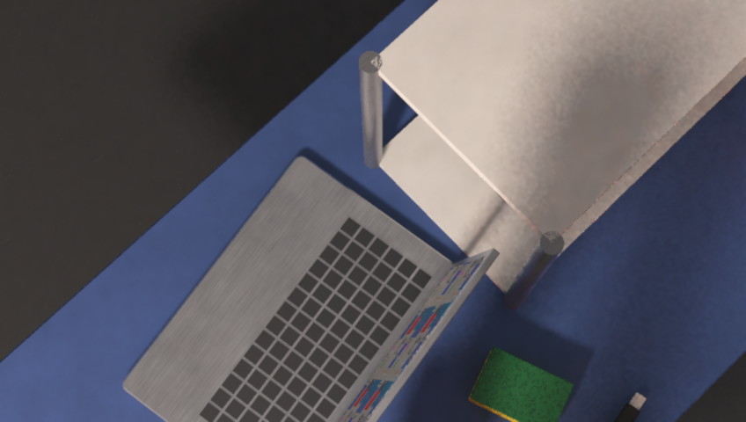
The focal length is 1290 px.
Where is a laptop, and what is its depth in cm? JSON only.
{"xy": [305, 313], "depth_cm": 137.3}
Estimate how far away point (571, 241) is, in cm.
138.6
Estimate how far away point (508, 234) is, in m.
1.389
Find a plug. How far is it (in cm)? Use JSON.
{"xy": [631, 409], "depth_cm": 134.7}
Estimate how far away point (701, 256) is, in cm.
139.5
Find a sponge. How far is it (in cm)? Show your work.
Pixel: (519, 389)
Edge pixels: (480, 373), (561, 411)
Apparent size = √((561 − 480)² + (411 − 373)²) = 89 px
Actual size ≈ 9.1 cm
Depth = focal length × actual size / apparent size = 1290 × 9.1 / 89 = 131.9 cm
